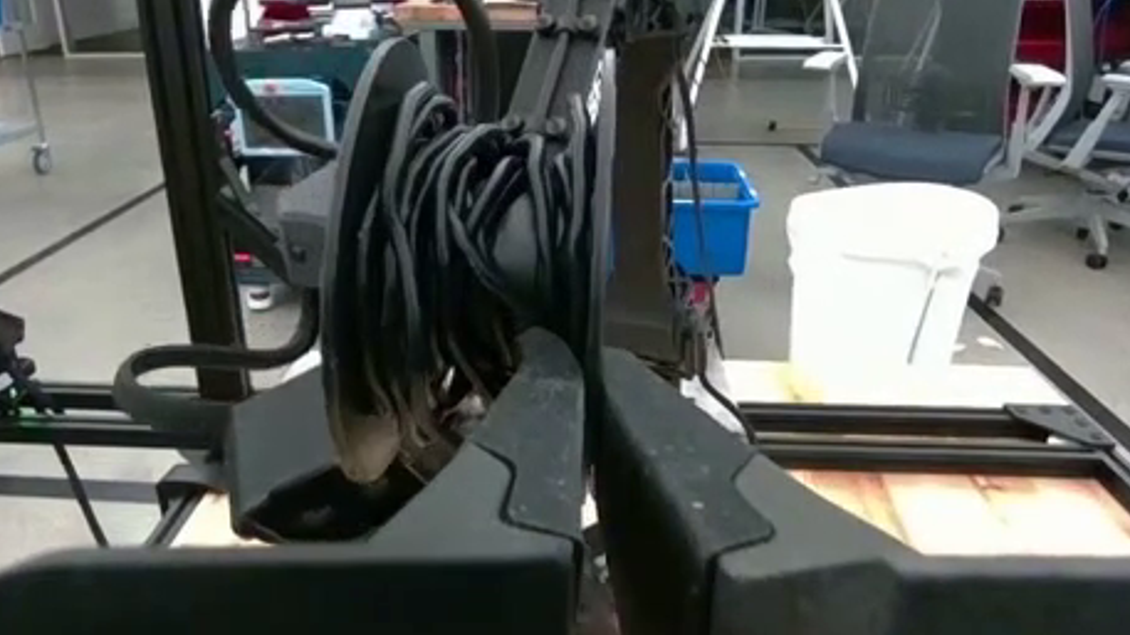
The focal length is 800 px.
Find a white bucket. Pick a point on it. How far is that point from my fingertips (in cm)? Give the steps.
Where the fingertips would meet: pixel (588, 377), depth ≈ 10.9 cm
White bucket: pixel (893, 238), depth ≈ 164.2 cm
Ahead = object depth - fingertip depth = 164.2 - 10.9 = 153.3 cm
Right of the fingertips ≈ 77.9 cm
Down from the fingertips ≈ -2.3 cm
Distance = sqrt(ahead^2 + right^2 + down^2) = sqrt(153.3^2 + 77.9^2 + (-2.3)^2) = 172.0 cm
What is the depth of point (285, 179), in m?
2.59
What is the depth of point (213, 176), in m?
0.61
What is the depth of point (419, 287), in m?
0.12
